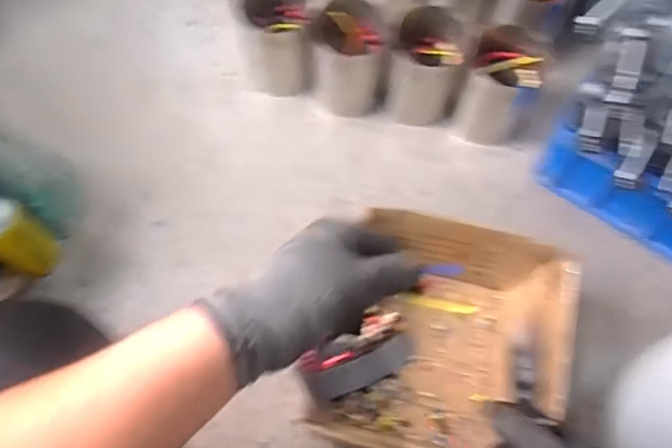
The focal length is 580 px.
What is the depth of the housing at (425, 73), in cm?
94.0
